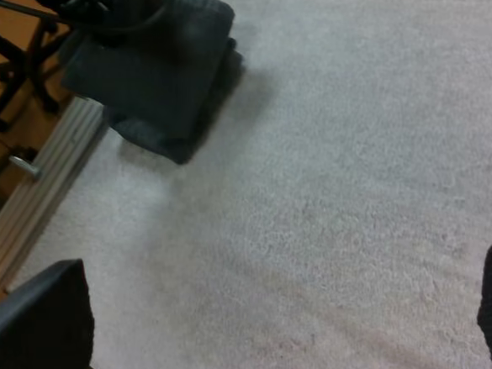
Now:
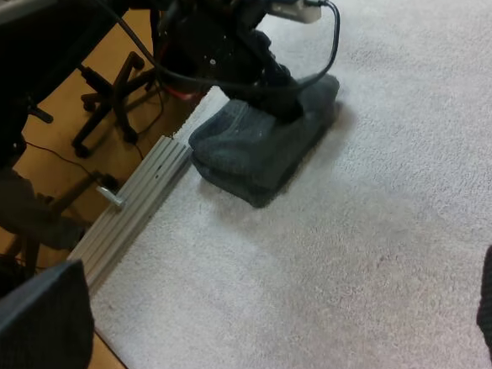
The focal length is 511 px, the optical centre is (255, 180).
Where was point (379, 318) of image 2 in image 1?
[307, 261]
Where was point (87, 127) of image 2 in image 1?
[2, 99]
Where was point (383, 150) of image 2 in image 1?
[302, 97]
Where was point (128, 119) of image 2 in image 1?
[46, 88]
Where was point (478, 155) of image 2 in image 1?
[393, 93]
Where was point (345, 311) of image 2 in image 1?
[274, 259]
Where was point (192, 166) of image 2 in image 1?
[109, 128]
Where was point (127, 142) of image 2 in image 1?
[47, 112]
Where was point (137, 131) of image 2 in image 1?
[57, 99]
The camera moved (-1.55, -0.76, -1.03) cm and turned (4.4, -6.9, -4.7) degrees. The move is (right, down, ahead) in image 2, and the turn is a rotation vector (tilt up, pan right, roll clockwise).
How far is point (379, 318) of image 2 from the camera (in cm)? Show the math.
Match in image 1: (307, 261)
Lens distortion: small
With the camera's turn undone = (307, 261) rotated by (-4.4, 6.9, 4.7) degrees = (363, 311)
Parallax in x = 363 - 379 = -16 px
Pixels from centre = 363 - 255 = 108 px
Depth = (focal length * move right - pixels from centre * move ahead) / parallax = (511 * (-1.55) - 108 * (-1.03)) / (-16) = (-792.05 - (-111.24)) / (-16) = -680.81 / (-16) = 42.6 cm
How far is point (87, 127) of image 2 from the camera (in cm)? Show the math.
Match in image 1: (2, 99)
Lens distortion: small
With the camera's turn undone = (2, 99) rotated by (-4.4, 6.9, 4.7) degrees = (82, 125)
Parallax in x = 82 - 87 = -5 px, too small to triangulate
Estimated depth ~ 272.6 cm
